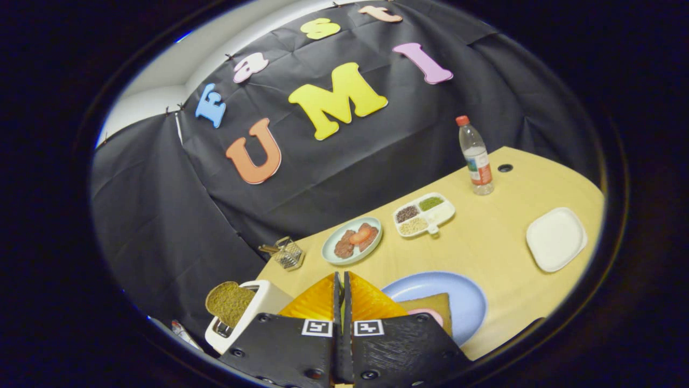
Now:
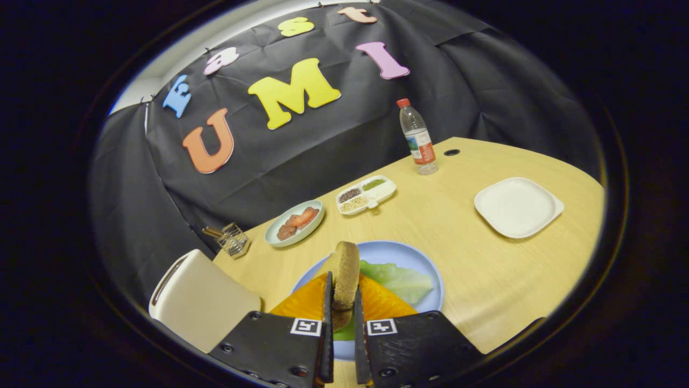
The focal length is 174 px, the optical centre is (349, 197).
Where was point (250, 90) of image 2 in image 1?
[290, 99]
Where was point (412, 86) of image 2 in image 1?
[457, 90]
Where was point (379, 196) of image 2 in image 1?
[438, 219]
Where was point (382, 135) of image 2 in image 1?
[434, 144]
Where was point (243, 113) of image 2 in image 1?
[286, 123]
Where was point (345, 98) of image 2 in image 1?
[392, 106]
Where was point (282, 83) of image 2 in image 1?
[324, 91]
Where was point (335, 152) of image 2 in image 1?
[388, 163]
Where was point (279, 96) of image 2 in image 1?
[323, 104]
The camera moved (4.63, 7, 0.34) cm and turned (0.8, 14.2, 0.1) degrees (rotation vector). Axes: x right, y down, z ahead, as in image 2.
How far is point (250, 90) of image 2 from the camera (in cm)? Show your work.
In image 1: (290, 99)
Lens distortion: too large to triangulate
Depth ≈ 56.6 cm
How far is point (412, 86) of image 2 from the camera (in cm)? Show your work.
In image 1: (457, 90)
Lens distortion: too large to triangulate
Depth ≈ 66.2 cm
